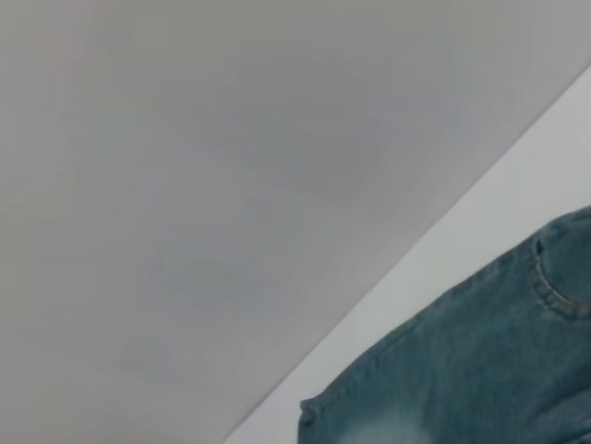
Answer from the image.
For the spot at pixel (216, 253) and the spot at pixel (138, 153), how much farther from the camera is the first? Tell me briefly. Around 9.0 centimetres deeper.
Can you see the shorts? Yep
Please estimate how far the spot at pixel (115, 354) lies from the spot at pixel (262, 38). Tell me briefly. I get 50.4 centimetres.
